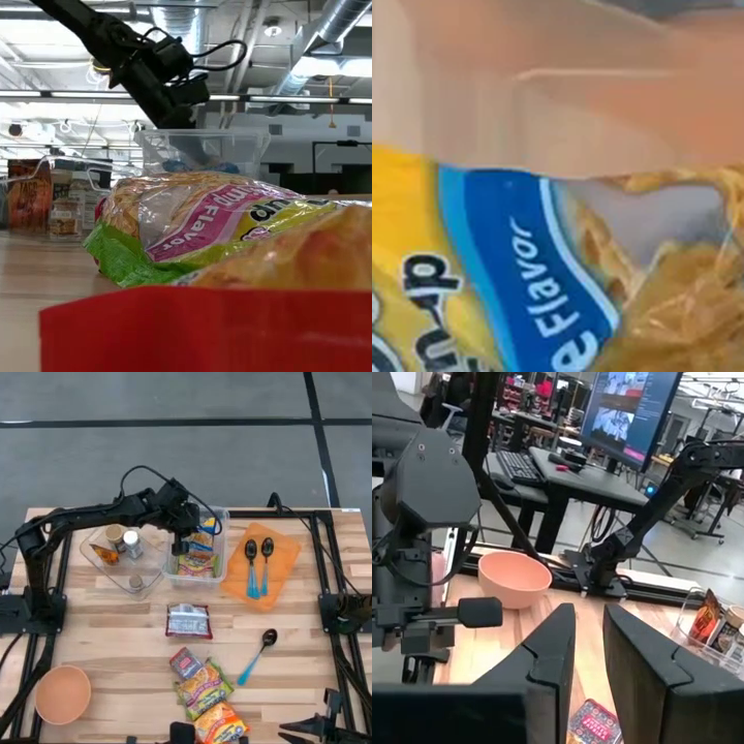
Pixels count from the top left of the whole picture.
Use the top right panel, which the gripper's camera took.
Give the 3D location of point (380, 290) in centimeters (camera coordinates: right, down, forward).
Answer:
(-2.8, 1.6, 11.2)

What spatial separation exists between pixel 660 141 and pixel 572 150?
0.102 feet

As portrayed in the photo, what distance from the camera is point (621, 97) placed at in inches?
11.26

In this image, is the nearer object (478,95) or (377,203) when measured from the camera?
(377,203)

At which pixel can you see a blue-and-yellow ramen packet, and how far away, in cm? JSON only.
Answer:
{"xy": [499, 297], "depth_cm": 11.1}

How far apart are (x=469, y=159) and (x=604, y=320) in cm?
17.6

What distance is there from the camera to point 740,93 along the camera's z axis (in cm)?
28.2

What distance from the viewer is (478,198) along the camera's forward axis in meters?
0.120

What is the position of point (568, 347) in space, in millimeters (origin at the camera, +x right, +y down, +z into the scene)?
(1, 23, 107)

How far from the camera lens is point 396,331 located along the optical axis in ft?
0.358

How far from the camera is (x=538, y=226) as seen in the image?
0.388 ft

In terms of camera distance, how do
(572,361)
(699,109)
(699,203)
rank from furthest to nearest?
(699,109) > (699,203) > (572,361)

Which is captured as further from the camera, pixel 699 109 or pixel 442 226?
pixel 699 109

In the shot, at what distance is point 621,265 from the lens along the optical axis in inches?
4.71

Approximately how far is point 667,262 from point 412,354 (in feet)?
0.142

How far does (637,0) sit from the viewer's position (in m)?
0.305

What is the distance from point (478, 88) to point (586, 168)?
5.6cm

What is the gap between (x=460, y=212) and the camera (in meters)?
0.118
